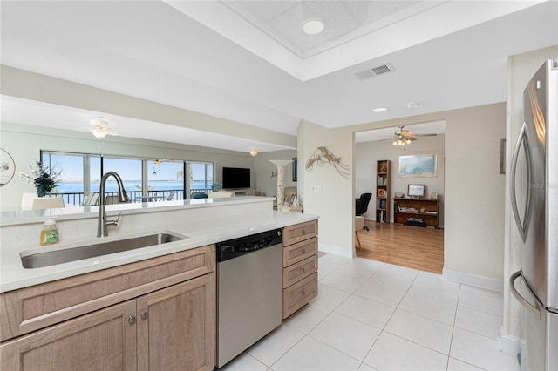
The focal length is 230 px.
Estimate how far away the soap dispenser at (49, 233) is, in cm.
131.1
